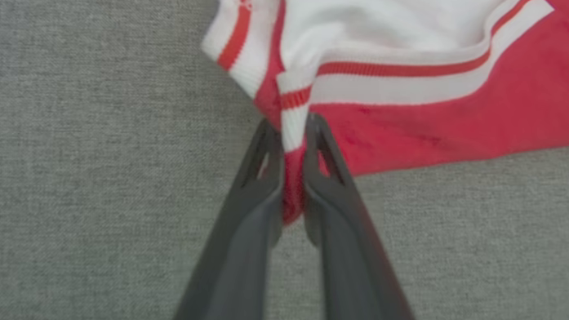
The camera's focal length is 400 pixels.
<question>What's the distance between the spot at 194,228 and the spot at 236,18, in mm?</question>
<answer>80 millimeters</answer>
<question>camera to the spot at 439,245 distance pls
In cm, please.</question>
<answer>16.8 centimeters</answer>
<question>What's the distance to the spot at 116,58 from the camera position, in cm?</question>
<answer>14.9 centimeters</answer>
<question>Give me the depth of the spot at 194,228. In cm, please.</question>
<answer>15.2 centimeters</answer>
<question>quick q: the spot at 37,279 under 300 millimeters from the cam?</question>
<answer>yep</answer>
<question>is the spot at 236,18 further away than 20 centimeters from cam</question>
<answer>nope</answer>
